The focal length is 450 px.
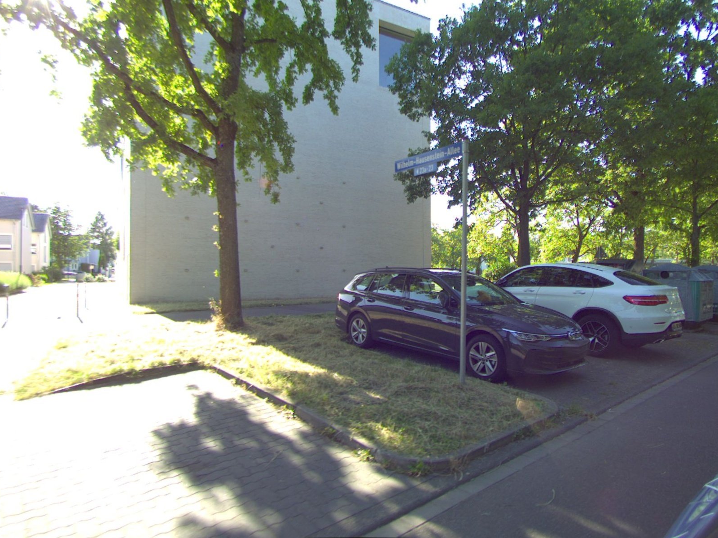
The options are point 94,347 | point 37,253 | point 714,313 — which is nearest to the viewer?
point 94,347

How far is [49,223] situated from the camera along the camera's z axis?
2750 inches

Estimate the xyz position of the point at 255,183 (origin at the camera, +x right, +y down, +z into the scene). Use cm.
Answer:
(-494, -393, 2128)

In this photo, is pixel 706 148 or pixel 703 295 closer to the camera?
pixel 703 295

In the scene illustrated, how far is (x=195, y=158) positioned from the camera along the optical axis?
29.9 ft

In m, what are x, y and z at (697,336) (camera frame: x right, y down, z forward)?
(7.51, 1.44, 9.85)

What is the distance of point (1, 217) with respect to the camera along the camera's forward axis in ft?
154

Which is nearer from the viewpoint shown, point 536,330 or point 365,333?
point 536,330

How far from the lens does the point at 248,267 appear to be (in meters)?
21.1

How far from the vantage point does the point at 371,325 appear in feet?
26.0

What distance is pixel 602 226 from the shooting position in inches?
1560

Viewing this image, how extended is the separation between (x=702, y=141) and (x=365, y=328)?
12648 mm

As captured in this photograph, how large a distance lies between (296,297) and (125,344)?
14062mm

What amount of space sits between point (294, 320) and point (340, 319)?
5.72 ft

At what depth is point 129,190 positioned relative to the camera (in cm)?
1852

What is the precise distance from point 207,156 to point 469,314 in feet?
20.5

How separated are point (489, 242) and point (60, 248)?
247 feet

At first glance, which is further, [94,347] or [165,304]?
[165,304]

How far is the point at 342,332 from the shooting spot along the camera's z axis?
846 centimetres

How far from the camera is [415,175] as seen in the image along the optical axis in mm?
16517

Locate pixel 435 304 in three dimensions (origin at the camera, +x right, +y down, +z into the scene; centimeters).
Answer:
(116, 52, 678)

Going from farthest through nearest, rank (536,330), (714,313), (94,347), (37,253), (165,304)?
(37,253), (165,304), (714,313), (94,347), (536,330)

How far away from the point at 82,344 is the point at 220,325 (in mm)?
2346
